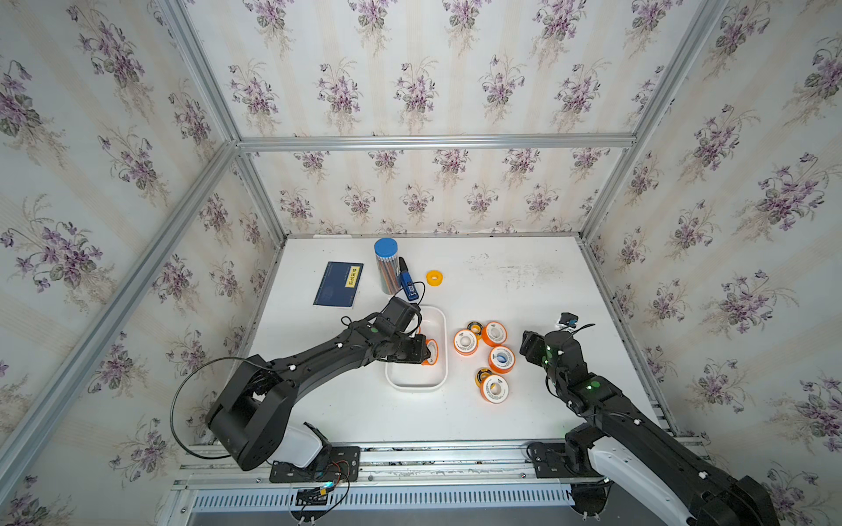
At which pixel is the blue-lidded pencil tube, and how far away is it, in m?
(387, 249), 0.935 m
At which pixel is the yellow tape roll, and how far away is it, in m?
(434, 278), 1.103 m
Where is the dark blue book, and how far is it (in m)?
(340, 280), 1.087 m
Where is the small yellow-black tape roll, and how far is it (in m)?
(481, 374), 0.874 m
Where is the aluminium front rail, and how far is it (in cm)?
(469, 465), 76.0 cm
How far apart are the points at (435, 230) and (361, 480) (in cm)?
84.6
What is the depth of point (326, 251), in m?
1.195
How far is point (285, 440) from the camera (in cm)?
51.7
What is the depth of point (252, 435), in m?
0.419
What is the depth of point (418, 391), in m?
0.857
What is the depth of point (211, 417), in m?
0.445
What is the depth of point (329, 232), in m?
1.260
